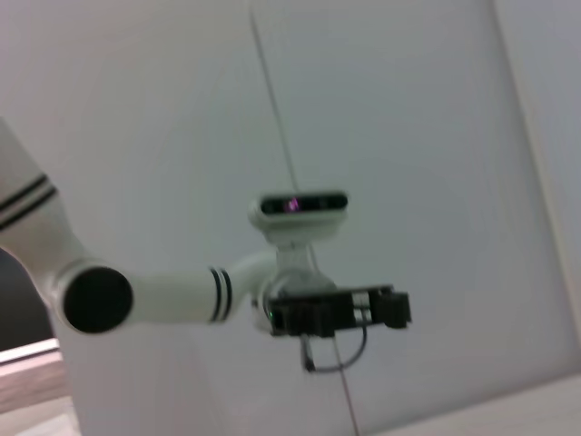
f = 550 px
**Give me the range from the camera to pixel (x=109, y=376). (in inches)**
33.6 inches.

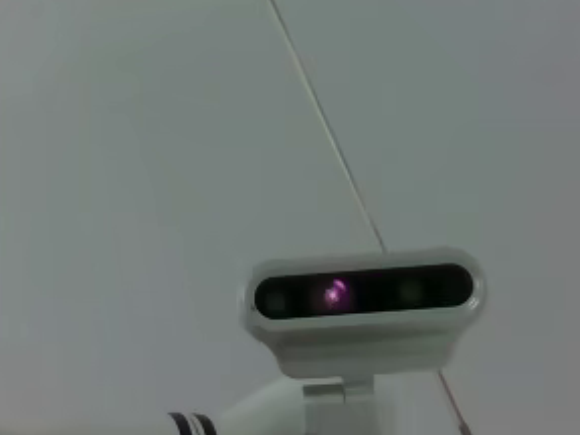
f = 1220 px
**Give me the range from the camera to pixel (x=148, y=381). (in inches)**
32.7 inches.

